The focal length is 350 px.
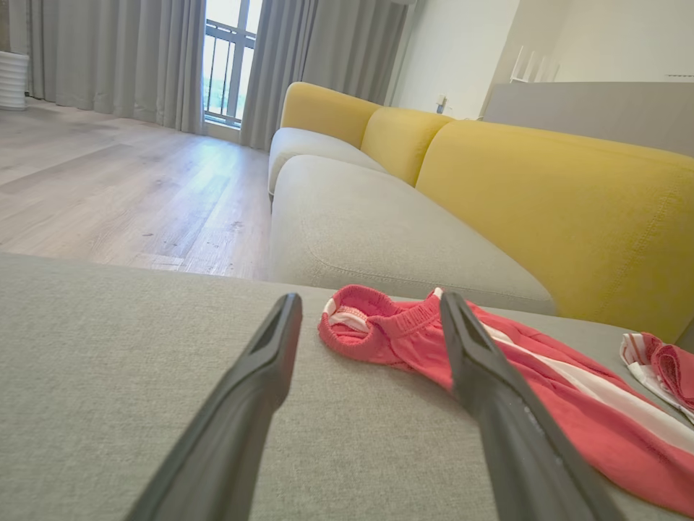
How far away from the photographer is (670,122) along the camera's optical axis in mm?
885

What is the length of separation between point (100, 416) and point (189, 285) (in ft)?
0.56

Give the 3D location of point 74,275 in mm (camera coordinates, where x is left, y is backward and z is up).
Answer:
(243, -323, -13)

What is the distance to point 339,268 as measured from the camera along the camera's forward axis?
58.4 centimetres

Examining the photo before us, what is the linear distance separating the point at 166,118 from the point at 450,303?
3783 mm

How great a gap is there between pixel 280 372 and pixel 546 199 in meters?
0.95

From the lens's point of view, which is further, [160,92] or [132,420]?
[160,92]

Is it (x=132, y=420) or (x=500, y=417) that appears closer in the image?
(x=500, y=417)

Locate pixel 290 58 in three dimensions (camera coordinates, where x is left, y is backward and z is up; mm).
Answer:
(505, -3258, 1816)

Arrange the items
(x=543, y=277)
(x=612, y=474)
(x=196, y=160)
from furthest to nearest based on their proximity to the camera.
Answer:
(x=196, y=160)
(x=543, y=277)
(x=612, y=474)

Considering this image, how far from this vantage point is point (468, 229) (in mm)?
990

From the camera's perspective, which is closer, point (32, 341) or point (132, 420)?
point (132, 420)

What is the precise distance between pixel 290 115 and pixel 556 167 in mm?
2212

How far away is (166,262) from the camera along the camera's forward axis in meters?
1.12

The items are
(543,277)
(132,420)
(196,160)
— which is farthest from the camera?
(196,160)

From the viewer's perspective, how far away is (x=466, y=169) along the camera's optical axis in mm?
1264

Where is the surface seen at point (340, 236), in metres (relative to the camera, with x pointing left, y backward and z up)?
(0.010, -0.659, 0.044)

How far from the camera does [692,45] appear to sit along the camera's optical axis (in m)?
1.09

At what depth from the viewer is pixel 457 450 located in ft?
0.72

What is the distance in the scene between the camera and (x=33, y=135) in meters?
2.02

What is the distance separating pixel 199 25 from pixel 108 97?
0.99 m

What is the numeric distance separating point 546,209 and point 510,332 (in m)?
0.68

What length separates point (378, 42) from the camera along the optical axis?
333.4 cm
